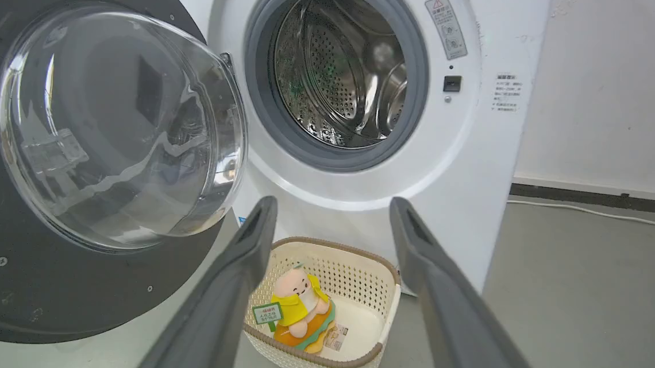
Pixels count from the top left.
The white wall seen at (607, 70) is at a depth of 69.9 centimetres.
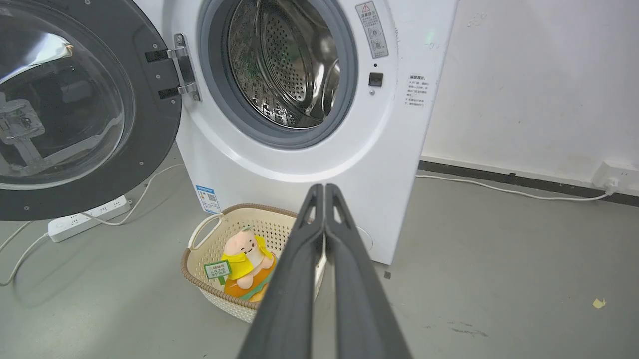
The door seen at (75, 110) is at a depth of 41.7 centimetres.
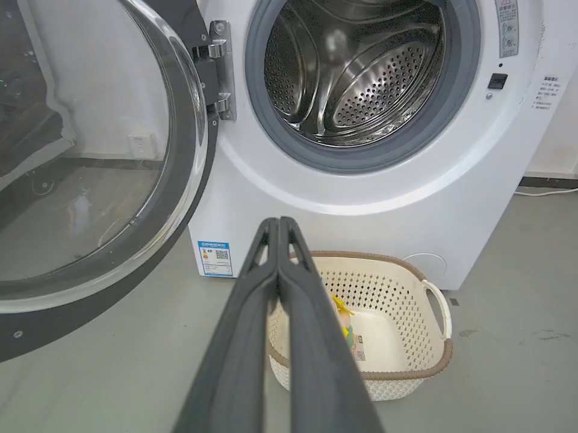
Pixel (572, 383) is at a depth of 54.5 centimetres.
